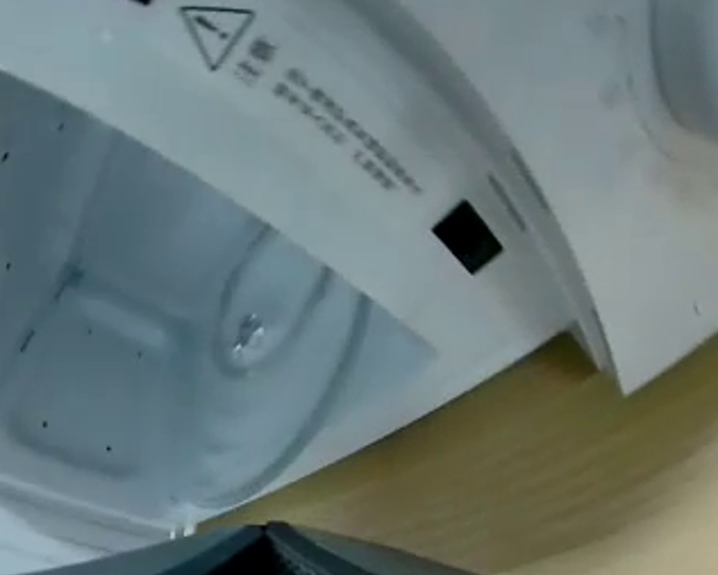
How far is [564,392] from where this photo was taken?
129 mm

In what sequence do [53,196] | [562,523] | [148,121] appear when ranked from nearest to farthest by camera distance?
[148,121] < [562,523] < [53,196]

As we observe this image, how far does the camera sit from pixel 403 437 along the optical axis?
0.17 metres

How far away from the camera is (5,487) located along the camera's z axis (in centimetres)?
14.0

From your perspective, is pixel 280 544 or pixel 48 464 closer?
pixel 280 544

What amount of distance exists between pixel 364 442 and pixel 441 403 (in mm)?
41

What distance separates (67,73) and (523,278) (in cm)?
13.2

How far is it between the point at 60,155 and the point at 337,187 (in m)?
0.25

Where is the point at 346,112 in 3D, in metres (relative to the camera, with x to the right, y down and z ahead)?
(-0.002, -0.038, 0.075)

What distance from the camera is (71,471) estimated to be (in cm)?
19.2

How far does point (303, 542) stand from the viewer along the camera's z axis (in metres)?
0.08

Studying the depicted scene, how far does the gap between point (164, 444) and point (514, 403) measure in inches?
12.61

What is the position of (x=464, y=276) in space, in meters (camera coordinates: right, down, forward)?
(0.032, -0.004, 0.107)

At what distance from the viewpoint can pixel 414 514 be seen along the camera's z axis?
0.14 m

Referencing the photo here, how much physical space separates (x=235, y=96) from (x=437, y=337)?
0.09 m

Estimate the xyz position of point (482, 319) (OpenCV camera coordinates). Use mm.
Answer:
(42, 10, 118)

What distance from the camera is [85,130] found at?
0.22 metres

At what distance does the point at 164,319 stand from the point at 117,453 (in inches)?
8.02

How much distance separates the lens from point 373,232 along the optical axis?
0.307 feet

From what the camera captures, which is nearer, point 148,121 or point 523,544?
point 148,121

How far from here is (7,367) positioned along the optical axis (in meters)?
0.20

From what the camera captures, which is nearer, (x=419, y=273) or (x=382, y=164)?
(x=382, y=164)

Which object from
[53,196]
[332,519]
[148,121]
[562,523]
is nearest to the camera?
[148,121]
